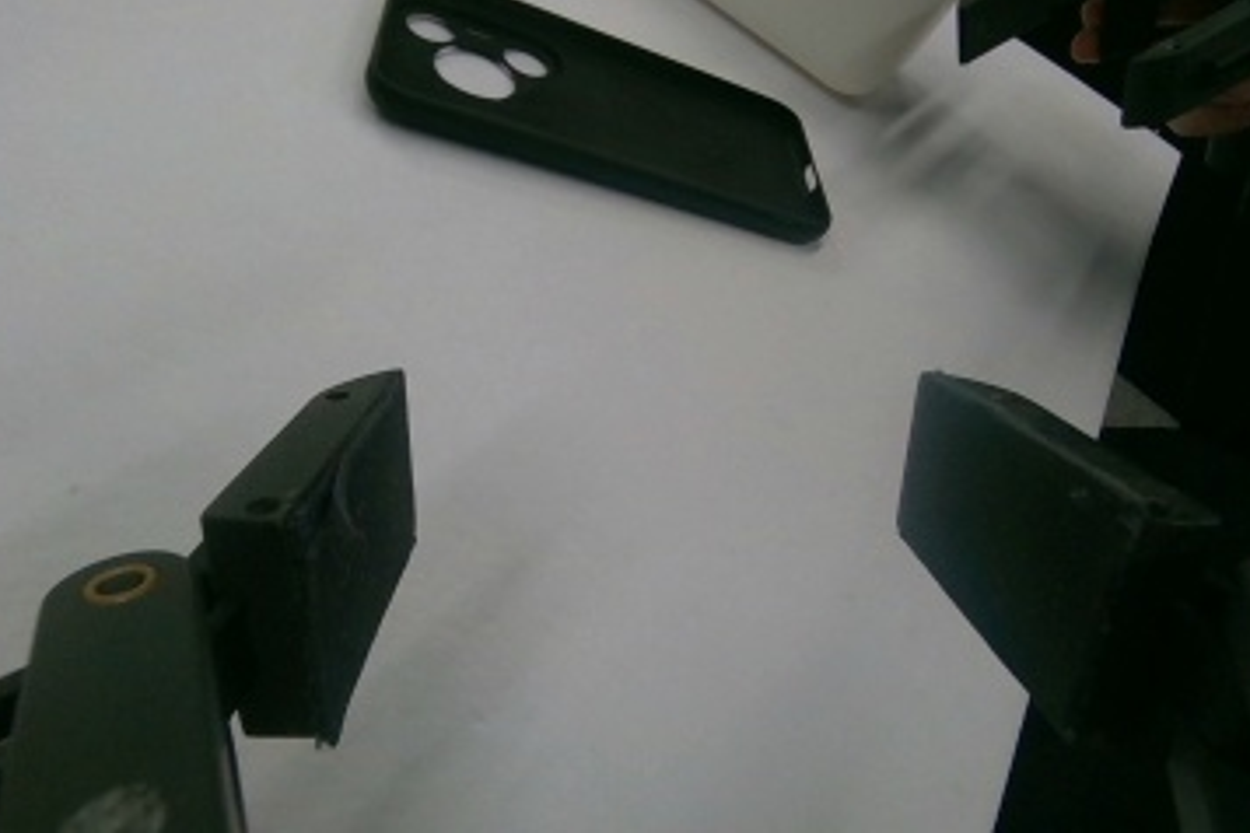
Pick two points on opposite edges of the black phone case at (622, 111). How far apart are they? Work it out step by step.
Actual size ≈ 16.8 cm
Endpoints: (380, 38), (812, 169)
Size in the image = √((812 - 380)² + (169 - 38)²) = 451 px
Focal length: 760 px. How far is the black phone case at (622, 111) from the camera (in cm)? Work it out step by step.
Depth = focal length · actual size / size in the image = 760 · 16.8 / 451 = 28.3 cm
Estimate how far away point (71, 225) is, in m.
0.177
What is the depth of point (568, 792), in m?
0.145
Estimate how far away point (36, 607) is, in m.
0.131
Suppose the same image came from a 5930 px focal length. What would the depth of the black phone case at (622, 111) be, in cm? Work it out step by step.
Depth = focal length · actual size / size in the image = 5930 · 16.8 / 451 = 220.9 cm
